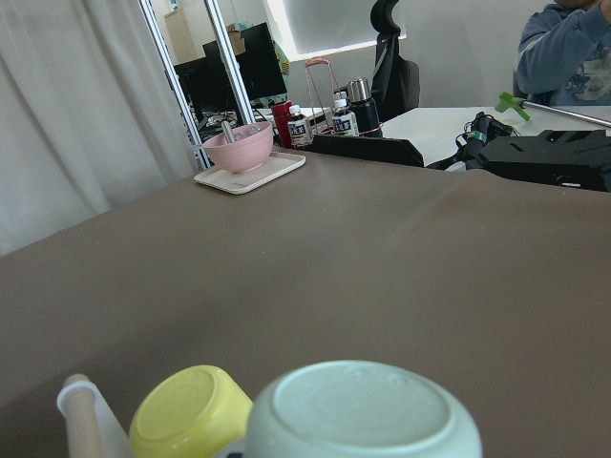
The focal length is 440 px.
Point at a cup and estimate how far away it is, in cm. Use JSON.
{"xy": [196, 412], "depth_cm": 21.4}
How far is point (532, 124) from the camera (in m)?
1.12
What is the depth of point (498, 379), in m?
0.38
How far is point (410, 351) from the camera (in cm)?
43.8
